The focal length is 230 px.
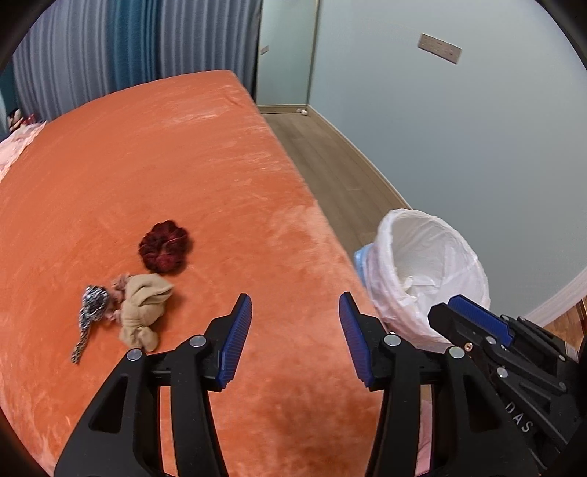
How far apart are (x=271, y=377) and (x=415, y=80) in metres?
1.292

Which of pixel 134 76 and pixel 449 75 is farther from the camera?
pixel 134 76

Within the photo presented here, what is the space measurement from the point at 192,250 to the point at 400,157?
117.5 cm

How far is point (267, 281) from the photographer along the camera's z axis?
0.950 feet

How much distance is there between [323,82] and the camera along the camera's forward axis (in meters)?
1.536

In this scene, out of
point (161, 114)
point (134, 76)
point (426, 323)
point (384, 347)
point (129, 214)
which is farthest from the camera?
point (134, 76)

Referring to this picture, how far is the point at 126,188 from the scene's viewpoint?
36.0cm

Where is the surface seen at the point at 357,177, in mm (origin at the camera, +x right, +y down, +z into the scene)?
(390, -380, 1325)

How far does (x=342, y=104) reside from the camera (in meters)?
1.415

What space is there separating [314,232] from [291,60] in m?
1.922

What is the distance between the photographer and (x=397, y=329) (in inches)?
11.22

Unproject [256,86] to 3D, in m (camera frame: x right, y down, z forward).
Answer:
(-0.322, -1.282, 1.580)

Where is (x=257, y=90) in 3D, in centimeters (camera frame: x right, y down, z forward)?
(-31.9, -127.0, 161.5)

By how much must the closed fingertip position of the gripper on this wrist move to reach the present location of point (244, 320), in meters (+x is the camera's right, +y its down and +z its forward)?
(-0.024, 0.005, -0.027)

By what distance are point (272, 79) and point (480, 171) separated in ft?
5.676

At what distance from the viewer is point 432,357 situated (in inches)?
2.64

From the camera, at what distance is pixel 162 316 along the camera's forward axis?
23.6 centimetres

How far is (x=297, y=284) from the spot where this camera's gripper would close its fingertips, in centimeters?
16.4

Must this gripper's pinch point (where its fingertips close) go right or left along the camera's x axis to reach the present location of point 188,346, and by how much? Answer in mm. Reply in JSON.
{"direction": "left", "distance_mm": 40}

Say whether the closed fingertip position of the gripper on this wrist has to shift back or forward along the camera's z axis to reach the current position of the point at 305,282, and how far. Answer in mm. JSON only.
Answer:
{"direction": "forward", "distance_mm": 166}

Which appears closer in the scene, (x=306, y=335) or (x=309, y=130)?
(x=306, y=335)

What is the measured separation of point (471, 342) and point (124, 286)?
36.5cm

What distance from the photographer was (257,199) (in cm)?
37.9

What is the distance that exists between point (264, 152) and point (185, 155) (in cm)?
18.2

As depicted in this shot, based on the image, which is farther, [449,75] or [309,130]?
[309,130]

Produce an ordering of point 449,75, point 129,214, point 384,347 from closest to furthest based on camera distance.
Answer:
point 384,347 < point 129,214 < point 449,75

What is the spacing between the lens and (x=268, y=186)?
1.326 ft
